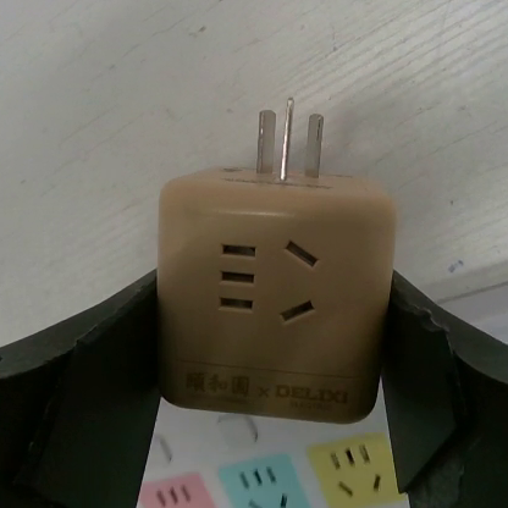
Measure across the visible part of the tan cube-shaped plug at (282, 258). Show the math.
Real size: about 5.5 cm
Endpoints: (158, 247), (392, 269)
Size in the image = sqrt((392 - 158)^2 + (269 - 247)^2) = 235 px
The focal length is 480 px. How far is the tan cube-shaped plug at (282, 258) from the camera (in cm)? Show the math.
Distance = focal length * real size / size in the image = 480 * 5.5 / 235 = 11.2 cm
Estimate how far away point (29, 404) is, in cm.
6.6
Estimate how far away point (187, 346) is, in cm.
11.6
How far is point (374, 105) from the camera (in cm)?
19.3
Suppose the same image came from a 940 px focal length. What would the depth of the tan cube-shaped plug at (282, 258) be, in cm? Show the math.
Distance = focal length * real size / size in the image = 940 * 5.5 / 235 = 22.0 cm
